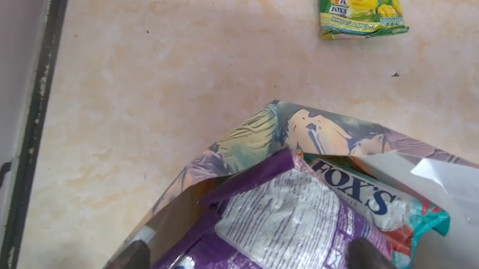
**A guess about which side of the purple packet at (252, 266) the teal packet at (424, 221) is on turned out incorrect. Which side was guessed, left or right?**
left

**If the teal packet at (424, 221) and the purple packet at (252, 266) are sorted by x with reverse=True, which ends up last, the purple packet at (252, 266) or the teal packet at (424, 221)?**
the purple packet

